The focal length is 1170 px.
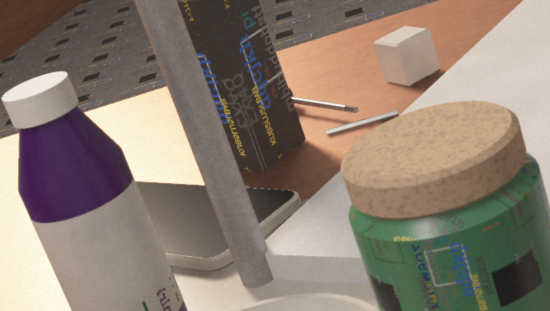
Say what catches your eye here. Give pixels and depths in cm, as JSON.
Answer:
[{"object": "bottle", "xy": [93, 225], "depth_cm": 50.6}, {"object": "jar", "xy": [461, 240], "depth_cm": 36.8}, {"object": "block", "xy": [407, 55], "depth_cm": 75.9}]

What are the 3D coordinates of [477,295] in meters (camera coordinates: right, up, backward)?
(0.065, -0.045, -0.375)

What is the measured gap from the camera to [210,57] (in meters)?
0.690

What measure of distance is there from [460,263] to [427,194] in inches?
1.01

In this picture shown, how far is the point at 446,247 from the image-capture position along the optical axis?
1.210 feet

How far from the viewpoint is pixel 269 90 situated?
71.2 cm

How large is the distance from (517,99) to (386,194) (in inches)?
11.45

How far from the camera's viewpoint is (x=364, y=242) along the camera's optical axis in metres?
0.388

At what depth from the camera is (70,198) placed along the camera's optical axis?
1.641 feet

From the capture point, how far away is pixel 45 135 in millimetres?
500

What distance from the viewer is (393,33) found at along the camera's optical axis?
30.67 inches

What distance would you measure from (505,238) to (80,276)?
216 mm

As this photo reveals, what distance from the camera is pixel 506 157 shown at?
370 millimetres

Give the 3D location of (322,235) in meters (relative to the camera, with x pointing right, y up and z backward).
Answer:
(0.023, -0.039, -0.564)
